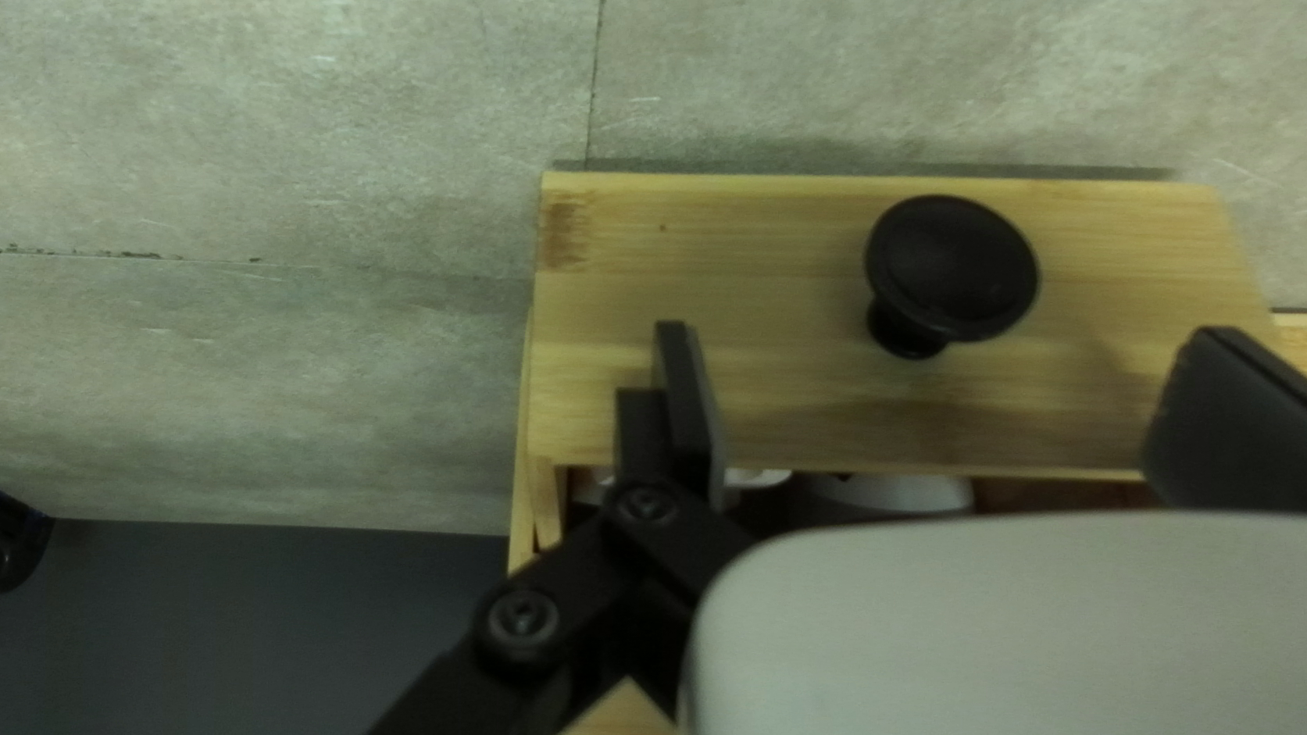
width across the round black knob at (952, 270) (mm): 33
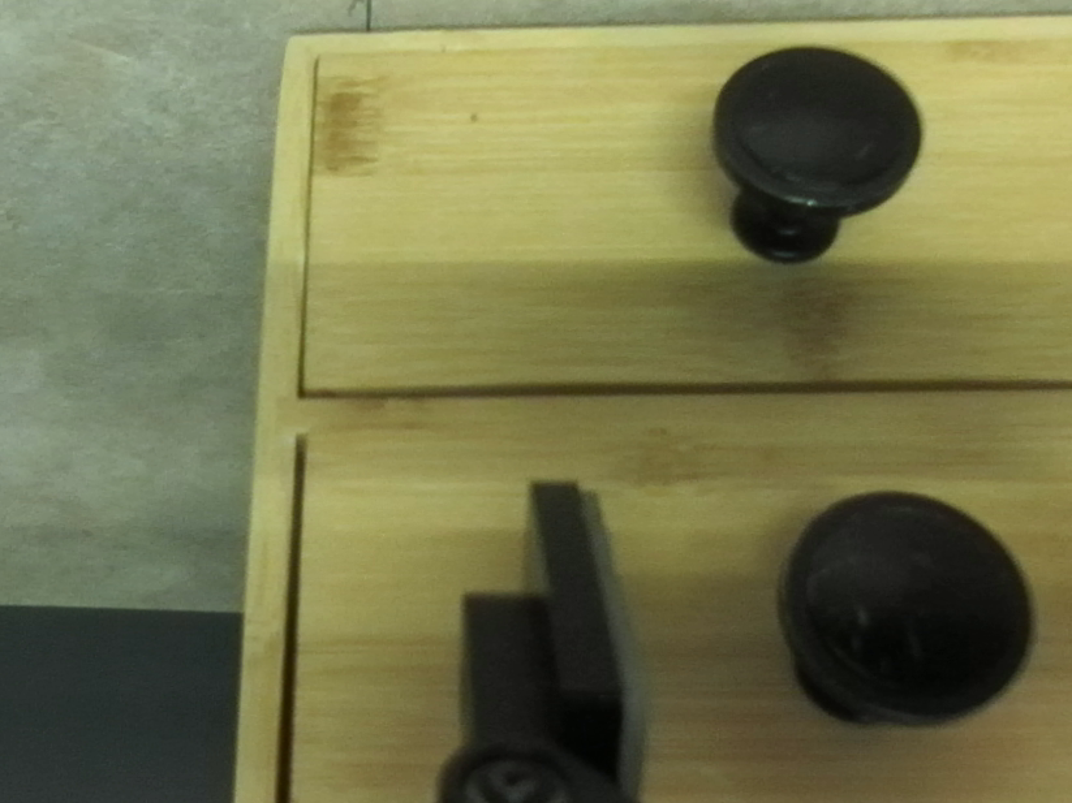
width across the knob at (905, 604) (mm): 31
